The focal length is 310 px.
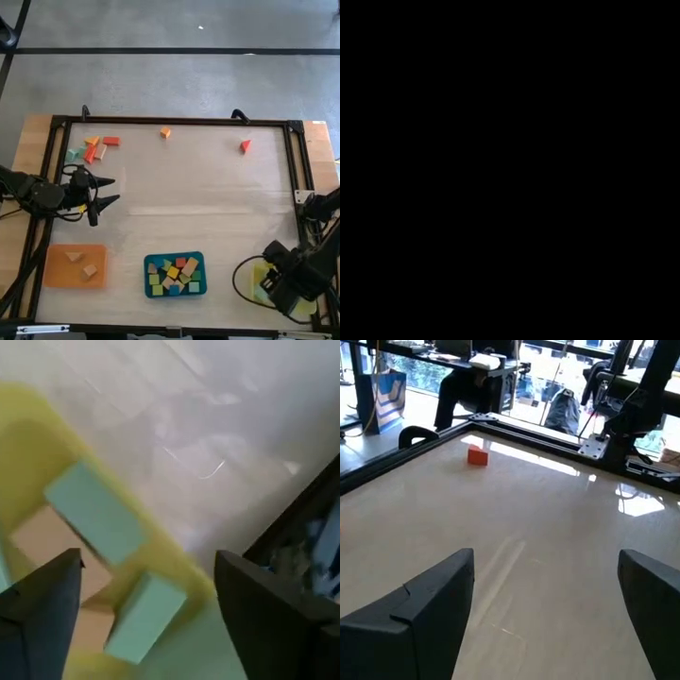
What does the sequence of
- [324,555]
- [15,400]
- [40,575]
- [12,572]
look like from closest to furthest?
[40,575], [15,400], [12,572], [324,555]

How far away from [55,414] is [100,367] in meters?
0.04

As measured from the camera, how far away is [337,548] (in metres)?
0.23

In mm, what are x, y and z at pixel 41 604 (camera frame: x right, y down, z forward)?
(-27, 20, 61)

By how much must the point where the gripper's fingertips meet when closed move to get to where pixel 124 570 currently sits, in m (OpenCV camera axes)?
(-0.024, 0.022, 0.095)

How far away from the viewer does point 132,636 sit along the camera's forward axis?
7.90 inches

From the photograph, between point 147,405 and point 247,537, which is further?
point 247,537

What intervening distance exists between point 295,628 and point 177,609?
142 millimetres

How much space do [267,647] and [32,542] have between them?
131 mm

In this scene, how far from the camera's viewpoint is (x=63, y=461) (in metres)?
0.17

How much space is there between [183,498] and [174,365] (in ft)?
0.27

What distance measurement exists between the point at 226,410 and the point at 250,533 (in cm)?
8.9

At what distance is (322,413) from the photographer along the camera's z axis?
0.22 meters

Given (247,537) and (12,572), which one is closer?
(12,572)

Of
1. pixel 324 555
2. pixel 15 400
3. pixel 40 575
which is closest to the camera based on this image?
pixel 40 575

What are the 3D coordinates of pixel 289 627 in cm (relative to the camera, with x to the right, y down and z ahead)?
(2.6, 2.6, 7.3)

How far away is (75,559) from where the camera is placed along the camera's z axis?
88 millimetres

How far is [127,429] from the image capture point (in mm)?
183

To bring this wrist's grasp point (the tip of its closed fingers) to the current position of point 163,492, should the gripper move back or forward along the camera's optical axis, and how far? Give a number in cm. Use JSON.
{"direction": "forward", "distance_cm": 9.4}

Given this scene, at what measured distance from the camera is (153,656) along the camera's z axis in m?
0.23

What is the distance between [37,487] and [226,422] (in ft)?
0.41

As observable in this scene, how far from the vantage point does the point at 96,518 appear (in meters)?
0.17

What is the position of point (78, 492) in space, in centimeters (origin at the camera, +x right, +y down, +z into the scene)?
(-5.1, -1.0, 16.6)

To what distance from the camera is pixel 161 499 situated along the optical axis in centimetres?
20.4

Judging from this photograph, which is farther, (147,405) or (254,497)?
(254,497)

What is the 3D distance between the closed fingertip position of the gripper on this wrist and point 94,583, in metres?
0.08

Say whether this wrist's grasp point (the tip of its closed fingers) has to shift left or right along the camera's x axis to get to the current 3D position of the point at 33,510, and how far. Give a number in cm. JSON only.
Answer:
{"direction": "left", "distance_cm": 7.6}
